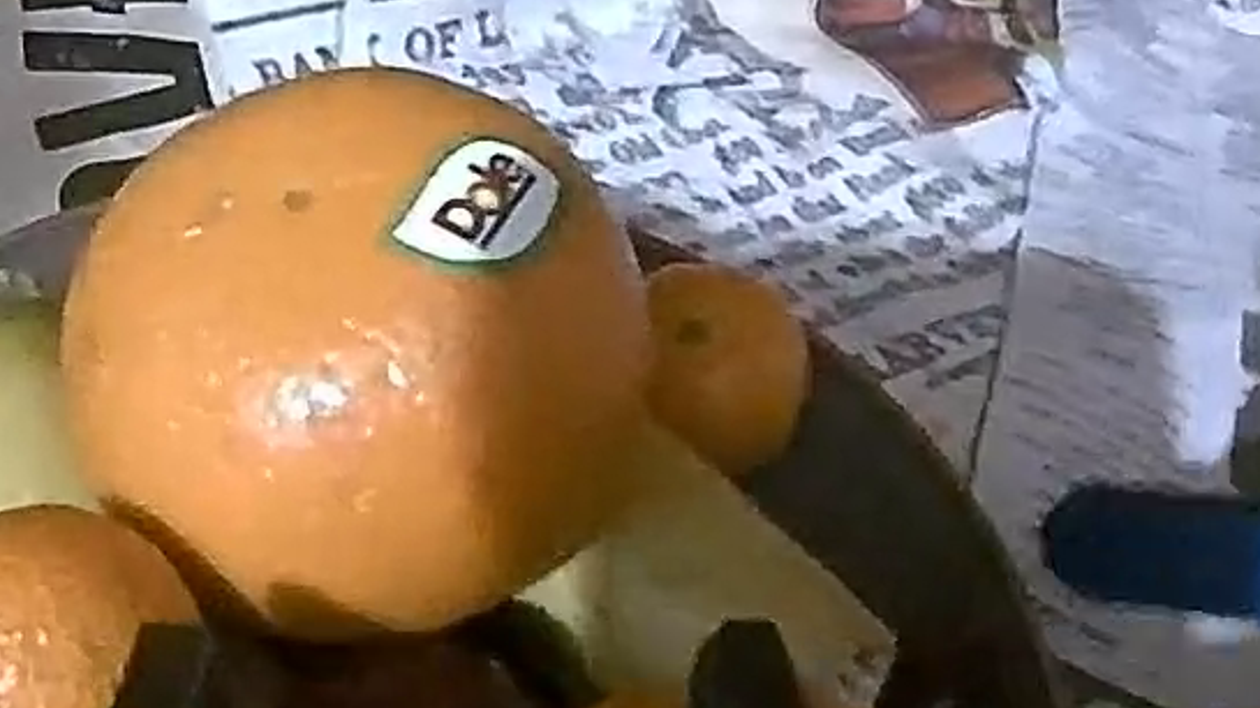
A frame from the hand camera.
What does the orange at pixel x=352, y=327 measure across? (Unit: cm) 6.2 cm
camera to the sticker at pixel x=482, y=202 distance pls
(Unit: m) 0.142 m
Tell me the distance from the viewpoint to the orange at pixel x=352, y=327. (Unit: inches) 5.4 in
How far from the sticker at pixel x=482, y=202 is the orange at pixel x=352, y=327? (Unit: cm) 1.8 cm
